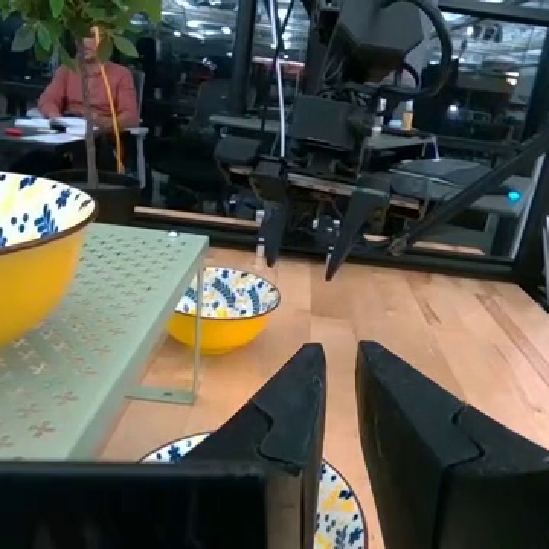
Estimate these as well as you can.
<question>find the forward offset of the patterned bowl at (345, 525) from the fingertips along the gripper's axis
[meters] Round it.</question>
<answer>0.09</answer>
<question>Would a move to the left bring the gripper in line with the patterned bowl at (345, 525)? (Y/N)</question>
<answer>N.</answer>
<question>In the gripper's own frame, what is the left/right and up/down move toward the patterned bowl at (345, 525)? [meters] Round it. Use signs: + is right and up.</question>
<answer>0.01, -0.14</answer>
